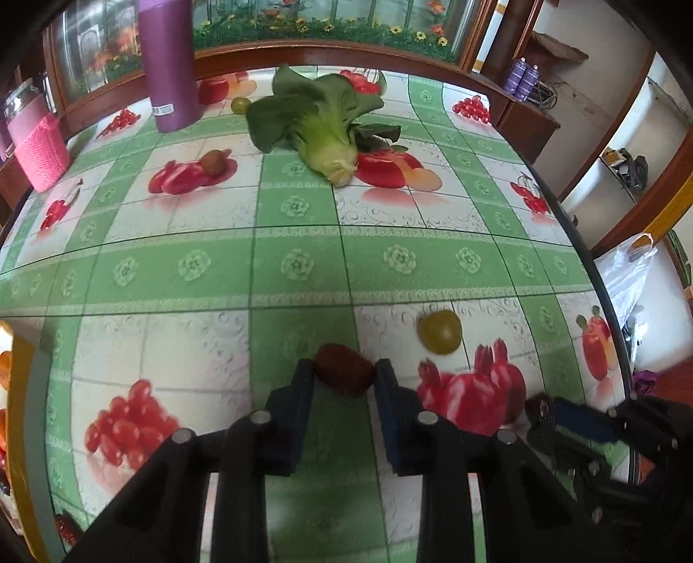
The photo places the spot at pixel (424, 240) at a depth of 18 centimetres.
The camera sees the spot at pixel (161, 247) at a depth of 15 centimetres.
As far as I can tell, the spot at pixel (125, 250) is 15 centimetres from the camera.
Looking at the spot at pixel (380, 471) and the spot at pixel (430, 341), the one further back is the spot at pixel (430, 341).
